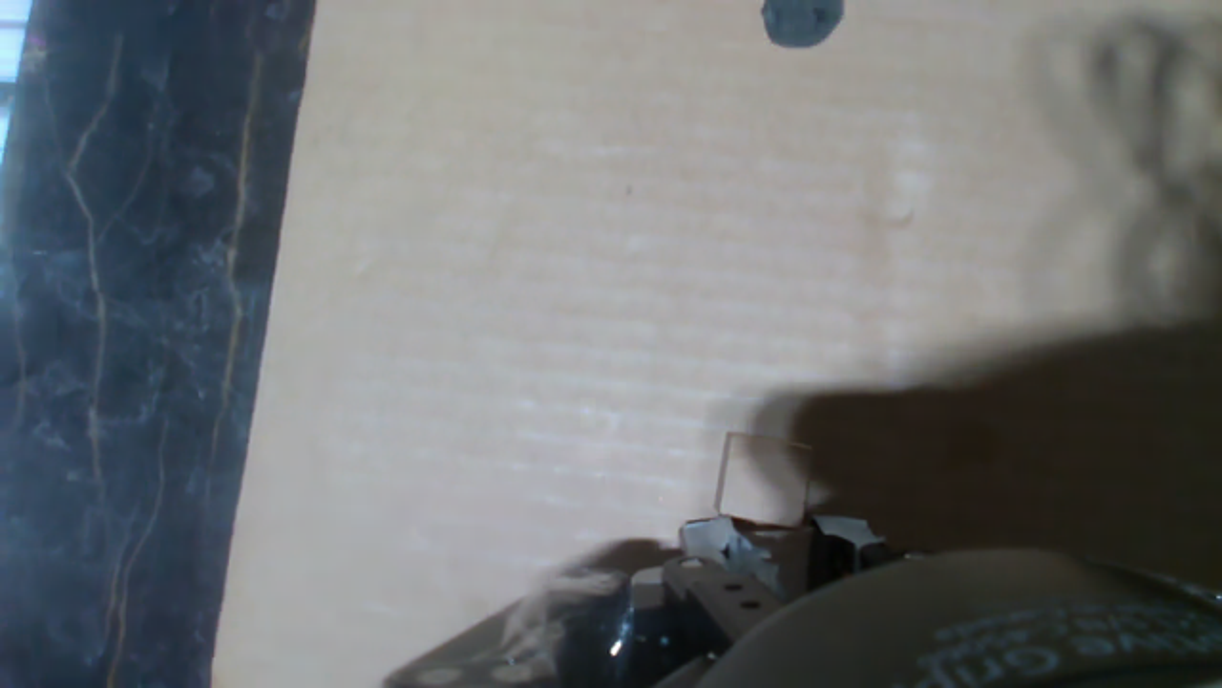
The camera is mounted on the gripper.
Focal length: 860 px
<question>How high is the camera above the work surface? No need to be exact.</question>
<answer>Around 23 cm</answer>
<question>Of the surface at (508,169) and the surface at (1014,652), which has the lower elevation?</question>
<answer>The surface at (508,169)</answer>
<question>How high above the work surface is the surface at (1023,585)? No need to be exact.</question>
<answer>Around 13 cm</answer>
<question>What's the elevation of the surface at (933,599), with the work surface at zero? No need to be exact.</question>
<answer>Around 13 cm</answer>
